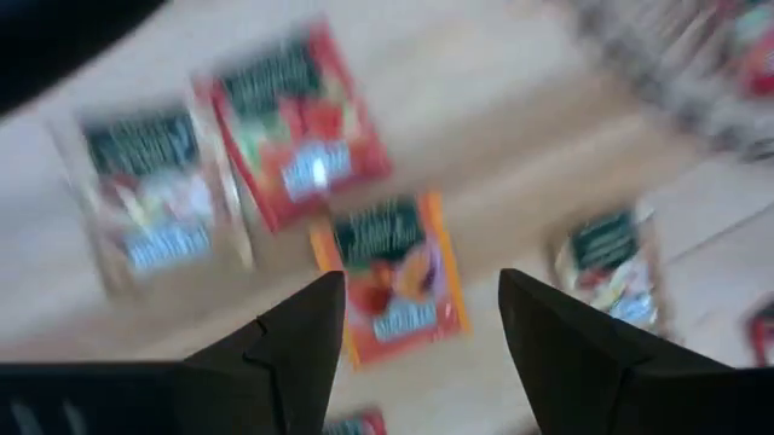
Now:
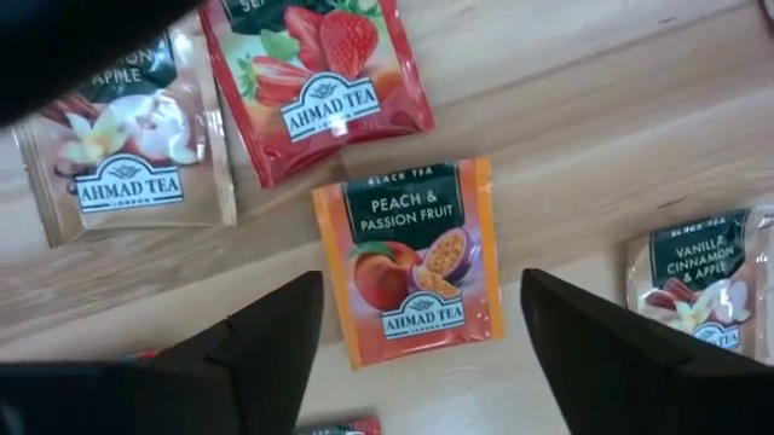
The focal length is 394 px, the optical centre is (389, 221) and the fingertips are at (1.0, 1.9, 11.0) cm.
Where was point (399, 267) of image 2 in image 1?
[380, 281]
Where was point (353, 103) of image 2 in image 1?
[331, 159]
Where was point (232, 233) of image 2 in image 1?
[251, 272]
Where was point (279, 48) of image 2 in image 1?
[274, 127]
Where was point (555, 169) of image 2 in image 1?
[488, 192]
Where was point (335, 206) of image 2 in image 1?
[327, 238]
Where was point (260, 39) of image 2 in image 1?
[260, 122]
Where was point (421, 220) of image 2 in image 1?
[393, 242]
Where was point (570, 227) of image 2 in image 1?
[507, 233]
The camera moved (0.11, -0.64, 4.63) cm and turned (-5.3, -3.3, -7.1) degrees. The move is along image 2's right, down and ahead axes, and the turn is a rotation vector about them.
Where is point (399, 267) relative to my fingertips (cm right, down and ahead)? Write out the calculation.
Match in image 1: (380, 281)
Lens distortion: small
Without the rotation = (380, 281) rotated by (5.3, 3.3, 7.1) degrees = (398, 244)
Shift in y = 244 - 267 = -23 px
Pixels from centre = 244 - 221 = 23 px
Depth = (focal length * move down - pixels from centre * move ahead) / shift = (394 * (-0.64) - 23 * 4.63) / (-23) = (-252.16 - 106.49) / (-23) = -358.65 / (-23) = 15.6 cm
Right of the camera = (x - centre x) * depth / focal length = (399 - 389) * 15.6 / 394 = 0.4 cm
Down from the camera = (y - centre y) * depth / focal length = (267 - 221) * 15.6 / 394 = 1.8 cm
From the fingertips = (right, down, depth) - fingertips = (0.4, 1.8, 15.6) - (1.0, 1.9, 11.0) = (-0.6, -0.1, 4.6) cm
Between the fingers? no
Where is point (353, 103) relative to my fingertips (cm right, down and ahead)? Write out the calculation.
Match in image 1: (331, 159)
Lens distortion: small, but there's too little parallax to triangulate reliably
Depth ≈ 13.6 cm
Right of the camera = (x - centre x) * depth / focal length = (353 - 389) * 13.6 / 394 = -1.2 cm
Down from the camera = (y - centre y) * depth / focal length = (103 - 221) * 13.6 / 394 = -4.1 cm
From the fingertips = (right, down, depth) - fingertips = (-1.2, -4.1, 13.6) - (1.0, 1.9, 11.0) = (-2.2, -6.0, 2.6) cm
Between the fingers? no
